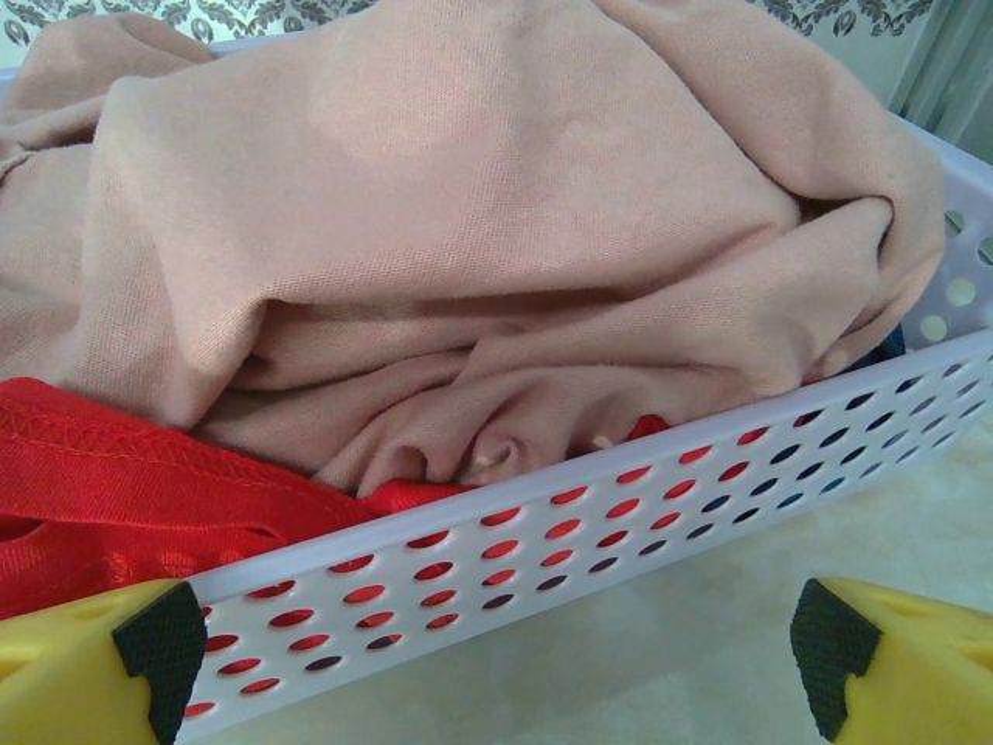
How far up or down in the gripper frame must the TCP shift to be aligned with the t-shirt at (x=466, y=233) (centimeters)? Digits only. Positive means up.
4.8
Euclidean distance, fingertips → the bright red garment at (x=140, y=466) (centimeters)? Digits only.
6.6
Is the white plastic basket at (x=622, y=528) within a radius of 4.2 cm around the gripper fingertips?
nope
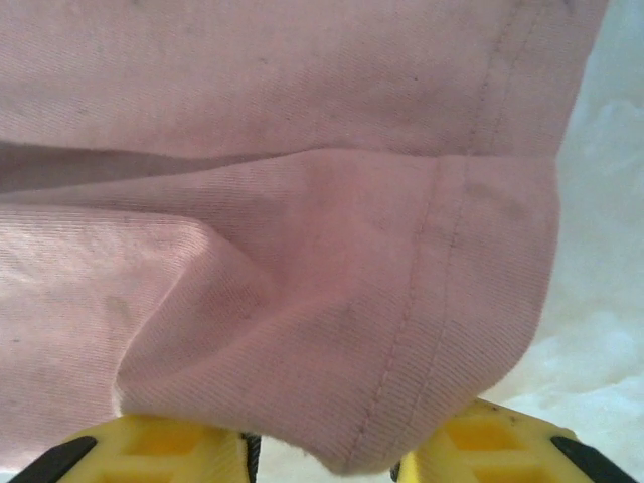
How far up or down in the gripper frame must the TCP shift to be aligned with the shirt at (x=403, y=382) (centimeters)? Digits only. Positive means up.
2.5
